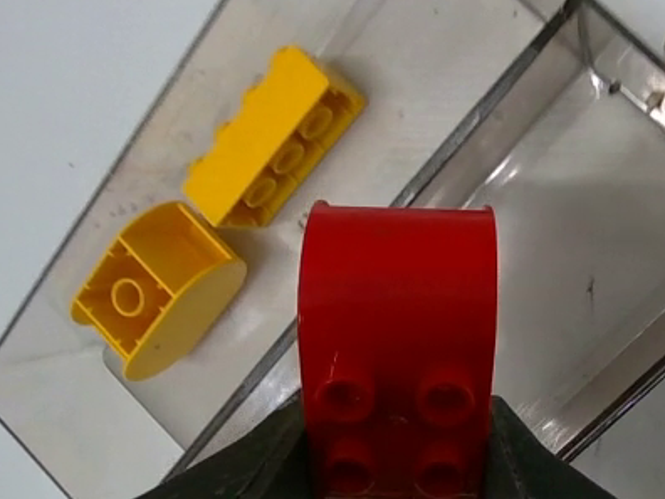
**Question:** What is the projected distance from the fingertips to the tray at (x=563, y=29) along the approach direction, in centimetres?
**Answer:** Something like 8 cm.

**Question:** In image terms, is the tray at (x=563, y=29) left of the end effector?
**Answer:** No.

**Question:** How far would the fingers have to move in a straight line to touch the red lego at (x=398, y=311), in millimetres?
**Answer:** Roughly 43 mm.

